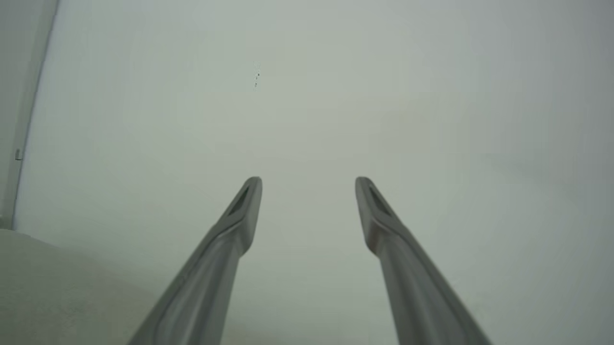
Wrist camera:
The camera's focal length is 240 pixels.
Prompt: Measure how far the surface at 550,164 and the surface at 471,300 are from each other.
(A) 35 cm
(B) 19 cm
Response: A

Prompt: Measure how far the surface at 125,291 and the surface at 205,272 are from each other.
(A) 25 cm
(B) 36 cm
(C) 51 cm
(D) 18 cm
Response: C

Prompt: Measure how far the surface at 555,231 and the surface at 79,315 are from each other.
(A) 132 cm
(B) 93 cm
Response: B

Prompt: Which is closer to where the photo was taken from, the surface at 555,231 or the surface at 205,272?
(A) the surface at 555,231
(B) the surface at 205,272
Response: B

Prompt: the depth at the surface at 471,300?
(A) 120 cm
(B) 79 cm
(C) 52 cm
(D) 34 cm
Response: C

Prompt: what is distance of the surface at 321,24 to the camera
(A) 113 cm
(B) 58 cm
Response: B

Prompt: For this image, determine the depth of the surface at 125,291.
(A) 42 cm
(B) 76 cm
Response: A

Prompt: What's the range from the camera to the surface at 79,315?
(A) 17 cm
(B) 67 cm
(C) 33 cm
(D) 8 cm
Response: C

